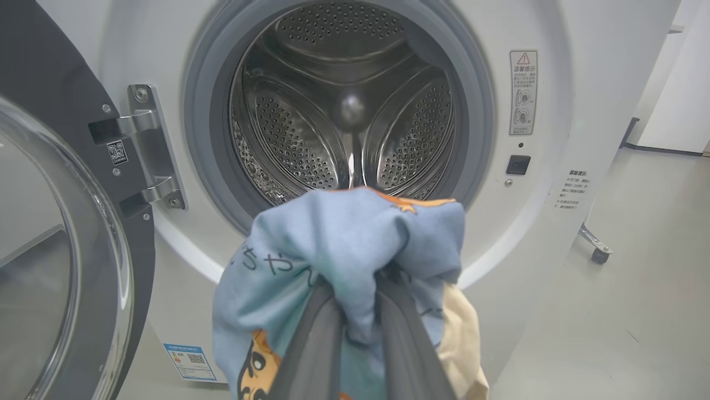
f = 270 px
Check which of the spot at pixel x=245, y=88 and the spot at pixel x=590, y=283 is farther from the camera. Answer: spot at pixel x=590, y=283
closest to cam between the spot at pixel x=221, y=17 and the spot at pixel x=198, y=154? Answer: spot at pixel x=221, y=17
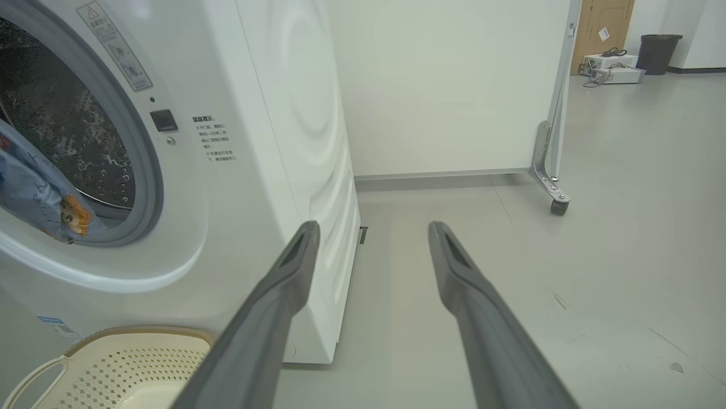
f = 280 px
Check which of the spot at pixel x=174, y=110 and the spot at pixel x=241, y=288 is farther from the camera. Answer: spot at pixel x=241, y=288
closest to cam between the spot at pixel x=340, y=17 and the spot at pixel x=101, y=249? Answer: spot at pixel x=101, y=249
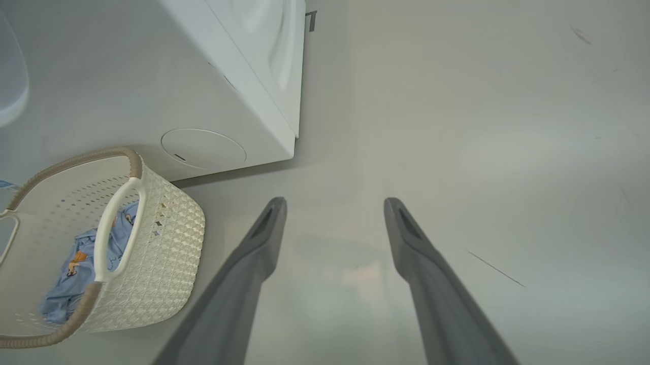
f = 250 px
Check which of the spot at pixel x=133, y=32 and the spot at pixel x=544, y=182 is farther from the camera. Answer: spot at pixel x=544, y=182
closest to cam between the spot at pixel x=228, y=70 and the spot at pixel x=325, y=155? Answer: spot at pixel x=228, y=70
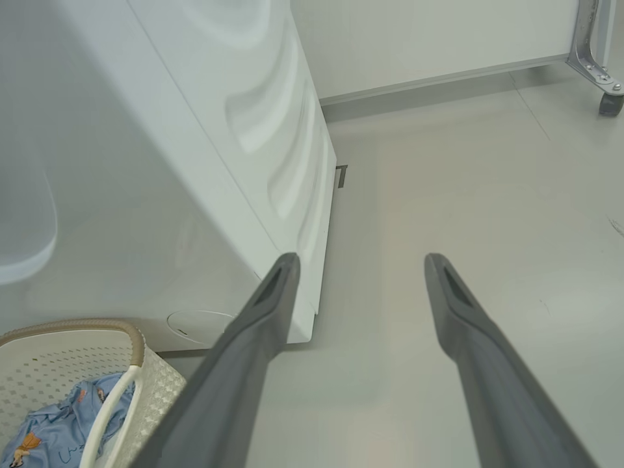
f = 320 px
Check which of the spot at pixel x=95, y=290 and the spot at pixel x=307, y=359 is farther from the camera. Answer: spot at pixel x=307, y=359
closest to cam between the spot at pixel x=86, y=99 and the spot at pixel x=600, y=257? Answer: spot at pixel x=86, y=99
